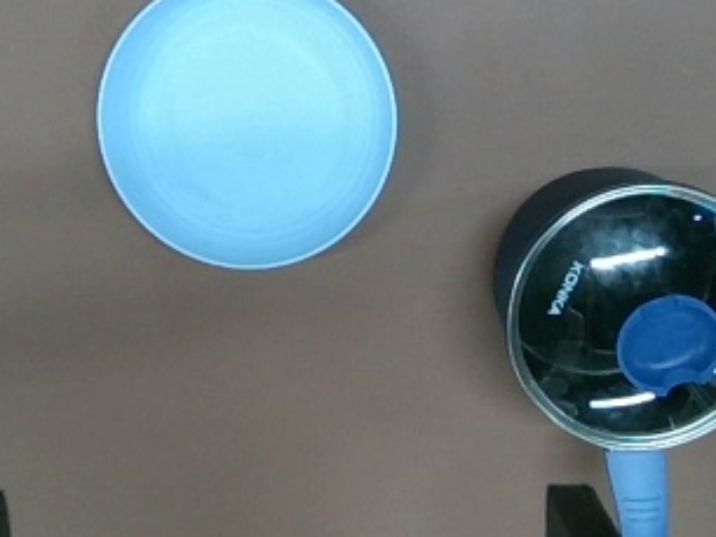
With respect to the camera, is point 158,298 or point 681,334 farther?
point 158,298

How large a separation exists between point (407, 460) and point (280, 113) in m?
0.27

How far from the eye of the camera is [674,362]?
1.843 feet

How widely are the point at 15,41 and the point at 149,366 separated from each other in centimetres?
24.7

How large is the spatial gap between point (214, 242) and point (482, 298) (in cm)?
19.2

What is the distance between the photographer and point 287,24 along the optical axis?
59.6 centimetres

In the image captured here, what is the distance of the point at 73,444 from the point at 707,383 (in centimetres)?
43.7

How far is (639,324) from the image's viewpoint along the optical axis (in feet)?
1.83

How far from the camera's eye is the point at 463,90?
2.012 feet

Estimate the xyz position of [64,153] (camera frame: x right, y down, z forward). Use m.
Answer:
(-0.204, -0.080, 0.621)

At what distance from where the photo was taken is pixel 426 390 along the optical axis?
0.67 metres

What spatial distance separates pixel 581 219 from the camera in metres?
0.55

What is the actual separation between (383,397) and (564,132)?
0.23 metres

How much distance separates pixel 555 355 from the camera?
56.6cm

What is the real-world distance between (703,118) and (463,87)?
0.17 m

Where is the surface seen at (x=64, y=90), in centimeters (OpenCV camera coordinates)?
(-20.1, -12.3, 61.0)

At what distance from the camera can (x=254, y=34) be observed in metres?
0.60

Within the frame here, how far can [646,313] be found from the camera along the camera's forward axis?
0.55 m

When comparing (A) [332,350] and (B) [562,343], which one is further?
(A) [332,350]

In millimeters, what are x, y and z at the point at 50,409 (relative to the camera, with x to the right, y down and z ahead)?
(-223, 101, 665)

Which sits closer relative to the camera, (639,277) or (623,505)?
(639,277)
